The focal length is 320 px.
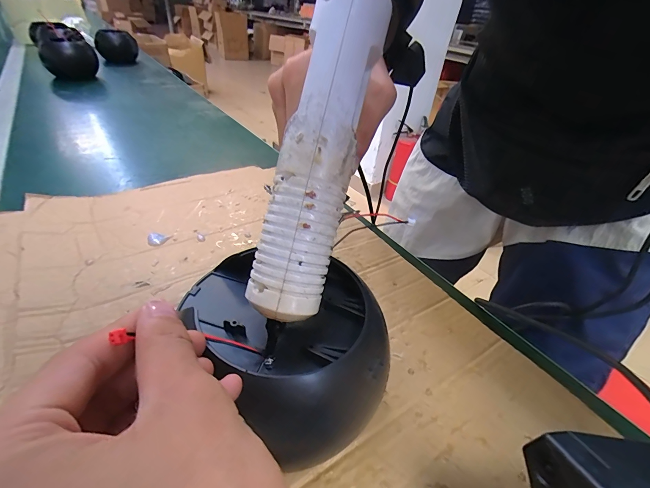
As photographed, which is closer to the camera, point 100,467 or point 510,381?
point 100,467

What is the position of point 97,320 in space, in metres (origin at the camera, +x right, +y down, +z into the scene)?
(-0.185, 0.062, 0.261)

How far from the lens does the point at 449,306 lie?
31.3cm

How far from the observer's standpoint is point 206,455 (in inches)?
3.18

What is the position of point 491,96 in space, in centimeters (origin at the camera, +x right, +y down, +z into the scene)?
(18.4, -16.3, 35.5)

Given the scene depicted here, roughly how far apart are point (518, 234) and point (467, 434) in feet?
0.992

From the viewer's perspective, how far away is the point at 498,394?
24.1 centimetres

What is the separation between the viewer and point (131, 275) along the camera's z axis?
30.3 cm

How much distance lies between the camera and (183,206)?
0.404 meters

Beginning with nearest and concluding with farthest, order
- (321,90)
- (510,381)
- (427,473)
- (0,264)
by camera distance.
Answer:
(321,90) → (427,473) → (510,381) → (0,264)

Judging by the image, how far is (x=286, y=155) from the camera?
154 millimetres

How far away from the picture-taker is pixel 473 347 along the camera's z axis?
27.6 cm

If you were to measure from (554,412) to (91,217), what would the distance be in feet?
1.579

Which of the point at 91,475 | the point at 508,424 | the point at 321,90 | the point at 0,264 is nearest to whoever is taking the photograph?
the point at 91,475

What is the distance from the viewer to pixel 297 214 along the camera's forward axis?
150 millimetres

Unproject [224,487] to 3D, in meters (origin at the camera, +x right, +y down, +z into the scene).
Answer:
(-0.024, 0.057, 0.075)

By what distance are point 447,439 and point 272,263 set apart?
172mm

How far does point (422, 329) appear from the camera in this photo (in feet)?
0.936

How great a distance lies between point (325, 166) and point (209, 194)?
0.325 meters

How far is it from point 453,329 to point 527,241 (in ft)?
0.704

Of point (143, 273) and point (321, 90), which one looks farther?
point (143, 273)

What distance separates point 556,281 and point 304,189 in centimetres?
37.8

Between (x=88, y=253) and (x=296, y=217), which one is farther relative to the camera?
(x=88, y=253)
